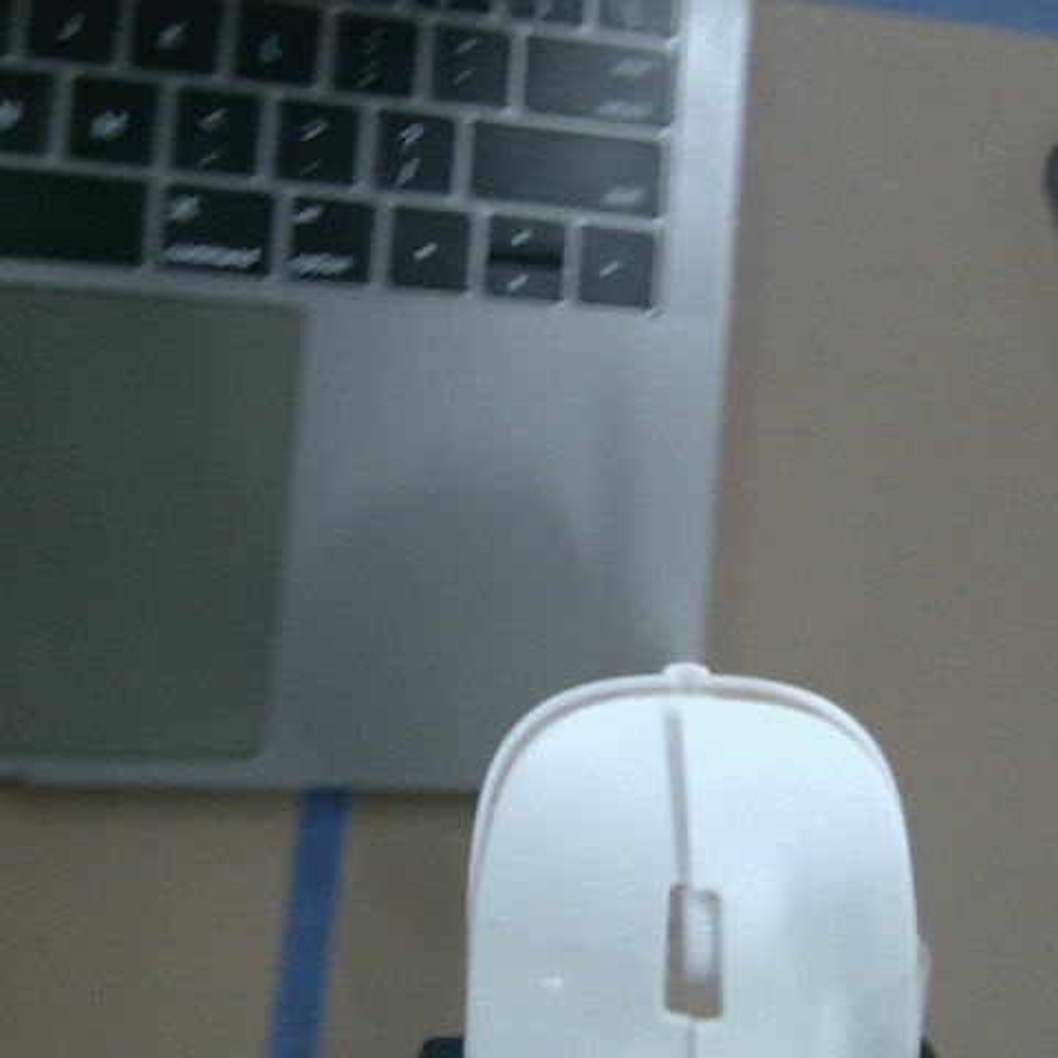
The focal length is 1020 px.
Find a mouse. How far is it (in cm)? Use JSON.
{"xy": [691, 869], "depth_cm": 13.8}
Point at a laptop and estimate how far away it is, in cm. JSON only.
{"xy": [314, 314], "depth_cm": 20.5}
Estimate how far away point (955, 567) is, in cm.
23.0
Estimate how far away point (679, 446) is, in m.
0.215
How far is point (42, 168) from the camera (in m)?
0.199
